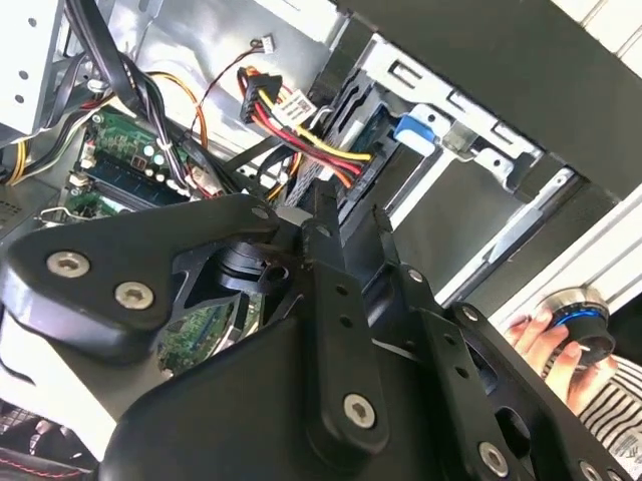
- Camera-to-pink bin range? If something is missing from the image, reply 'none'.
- none
- distance from camera to pixel (541, 366)?
- ~39.3 centimeters
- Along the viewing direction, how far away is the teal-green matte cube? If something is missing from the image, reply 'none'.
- none
- Order pixel (126, 408) and the round knob by distance to the camera: which is closest? If something is missing from the image, reply 'none'.
- pixel (126, 408)
